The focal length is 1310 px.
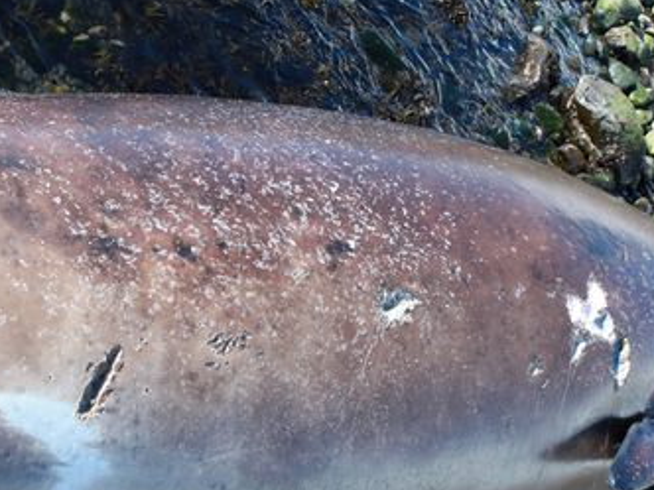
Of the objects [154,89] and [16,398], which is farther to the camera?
[154,89]

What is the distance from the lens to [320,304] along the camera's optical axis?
3.82 m

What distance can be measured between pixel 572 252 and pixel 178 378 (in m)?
1.71

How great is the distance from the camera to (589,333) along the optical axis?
180 inches

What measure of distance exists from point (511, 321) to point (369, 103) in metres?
2.20

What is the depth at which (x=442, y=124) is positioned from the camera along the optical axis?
21.5 ft

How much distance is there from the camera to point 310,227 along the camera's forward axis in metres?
3.93

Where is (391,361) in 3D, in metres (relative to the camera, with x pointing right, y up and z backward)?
(0.19, -0.35, -3.92)

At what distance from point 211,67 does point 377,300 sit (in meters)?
2.05

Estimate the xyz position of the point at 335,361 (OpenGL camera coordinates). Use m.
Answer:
(0.03, -0.34, -3.80)

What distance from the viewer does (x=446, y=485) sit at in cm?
413

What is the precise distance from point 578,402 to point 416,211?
3.03 ft

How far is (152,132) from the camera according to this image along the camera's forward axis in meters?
3.89

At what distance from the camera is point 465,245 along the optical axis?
4.26 meters

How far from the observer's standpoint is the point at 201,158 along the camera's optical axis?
3886 mm

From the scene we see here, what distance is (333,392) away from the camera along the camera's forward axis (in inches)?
149

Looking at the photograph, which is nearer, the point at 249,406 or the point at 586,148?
the point at 249,406

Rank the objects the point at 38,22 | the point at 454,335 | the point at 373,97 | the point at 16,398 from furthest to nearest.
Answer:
the point at 373,97 → the point at 38,22 → the point at 454,335 → the point at 16,398

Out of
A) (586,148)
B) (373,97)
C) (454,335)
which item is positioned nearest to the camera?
(454,335)

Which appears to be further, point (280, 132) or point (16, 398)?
point (280, 132)

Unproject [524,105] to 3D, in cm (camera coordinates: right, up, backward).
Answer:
(111, 78, -737)

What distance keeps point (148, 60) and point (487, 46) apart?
2571 mm

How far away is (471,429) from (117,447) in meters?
1.22
